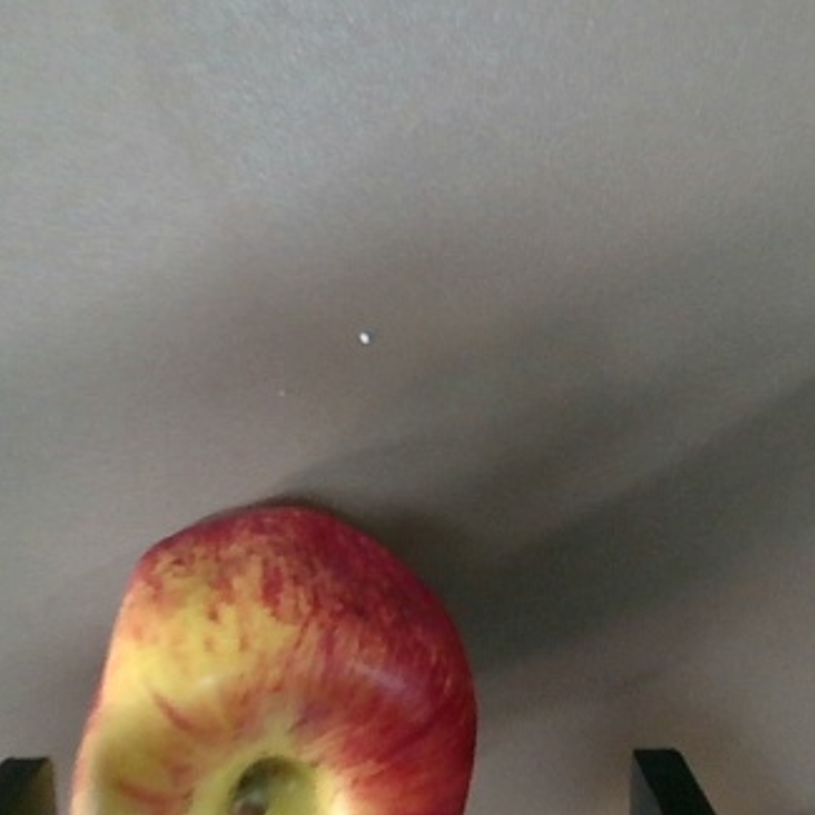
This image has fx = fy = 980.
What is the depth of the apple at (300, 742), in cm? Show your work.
Real size ≈ 6.1 cm
Edges: (102, 683), (467, 792)
Size in pixels = √((467 - 102)² + (792 - 683)²) = 381 px
Distance = focal length × real size / size in pixels = 980 × 6.1 / 381 = 15.7 cm
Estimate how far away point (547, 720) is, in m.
0.217
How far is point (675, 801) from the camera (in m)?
0.131
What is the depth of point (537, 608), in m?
0.210
